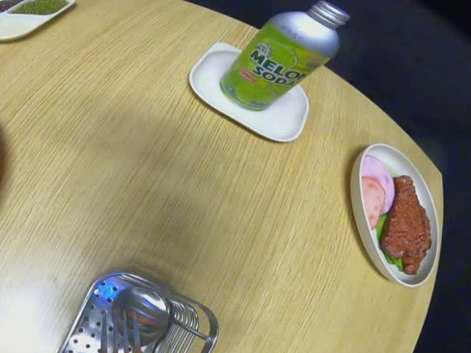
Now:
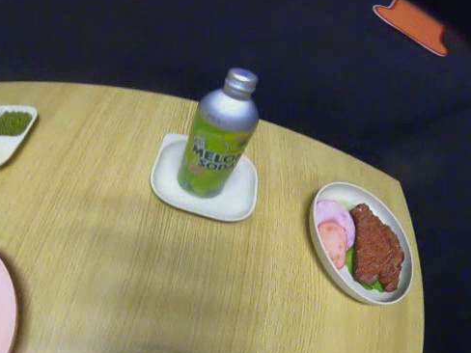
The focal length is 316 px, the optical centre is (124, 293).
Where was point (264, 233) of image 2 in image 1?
[303, 165]
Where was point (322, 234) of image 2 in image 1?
[363, 188]
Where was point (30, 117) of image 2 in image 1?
[66, 3]
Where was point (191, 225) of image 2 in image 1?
[225, 130]
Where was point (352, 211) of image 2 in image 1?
[396, 179]
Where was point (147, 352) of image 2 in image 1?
[140, 257]
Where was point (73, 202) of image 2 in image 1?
[94, 78]
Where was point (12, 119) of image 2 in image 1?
[45, 2]
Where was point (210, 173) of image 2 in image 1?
[264, 83]
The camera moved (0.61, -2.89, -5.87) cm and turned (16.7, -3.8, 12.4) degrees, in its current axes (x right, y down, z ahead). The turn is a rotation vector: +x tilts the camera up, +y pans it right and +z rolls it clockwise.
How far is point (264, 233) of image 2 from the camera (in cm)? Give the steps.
Same point in image 1: (303, 165)
Lens distortion: too large to triangulate
Estimated depth: about 35.7 cm
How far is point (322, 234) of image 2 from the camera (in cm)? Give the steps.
Same point in image 1: (363, 188)
Lens distortion: too large to triangulate
Estimated depth: about 33.4 cm
